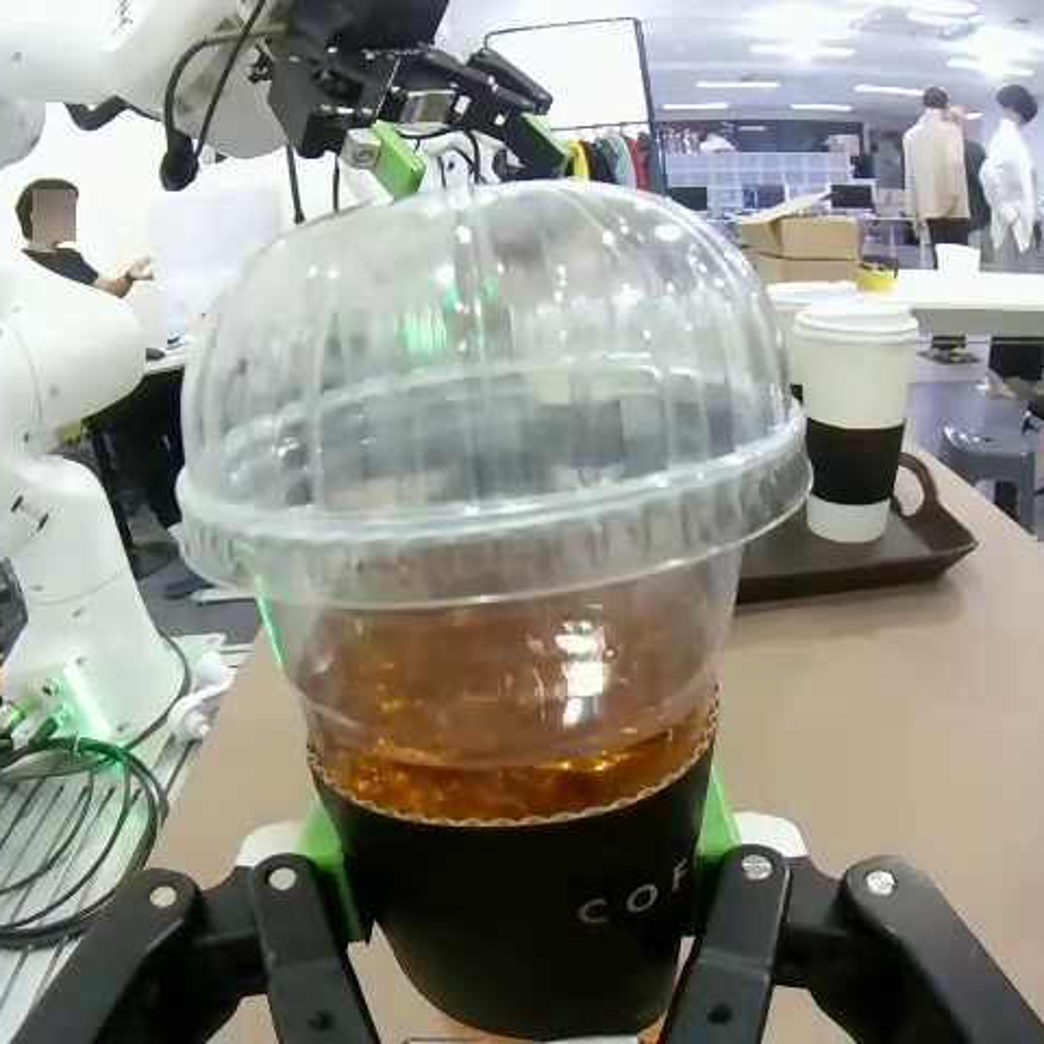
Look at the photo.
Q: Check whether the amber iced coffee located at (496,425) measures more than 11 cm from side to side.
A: Nope.
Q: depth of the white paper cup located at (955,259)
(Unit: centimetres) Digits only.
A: 190.0
